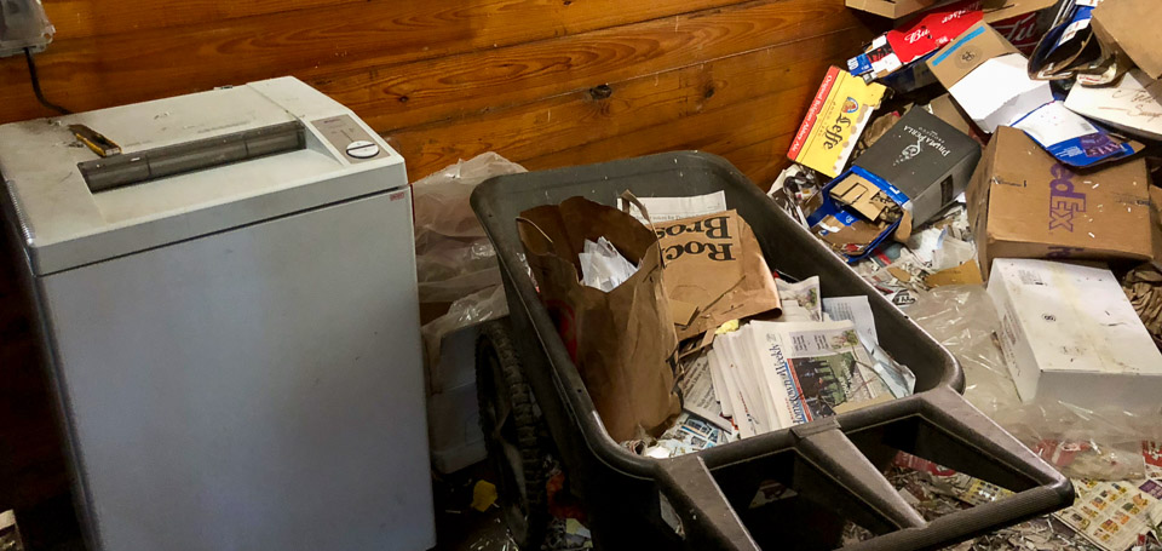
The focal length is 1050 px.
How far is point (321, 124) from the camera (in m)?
1.679
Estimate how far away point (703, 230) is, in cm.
199.8
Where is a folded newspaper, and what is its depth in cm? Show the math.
Pixel: (793, 373)
Opposite edges: (711, 376), (875, 371)
Span in pixels = sqrt((875 - 711)**2 + (376 - 371)**2) = 164 px
True span ~ 28.2 cm
Depth = focal length * true span / span in pixels = 1050 * 28.2 / 164 = 180.5 cm
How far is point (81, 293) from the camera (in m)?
1.441
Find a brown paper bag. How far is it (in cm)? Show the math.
Pixel: (609, 319)
Opposite edges: (563, 202), (655, 435)
Span in pixels = sqrt((655 - 563)**2 + (435 - 202)**2) = 251 px
True span ~ 39.7 cm
Depth = focal length * true span / span in pixels = 1050 * 39.7 / 251 = 166.1 cm
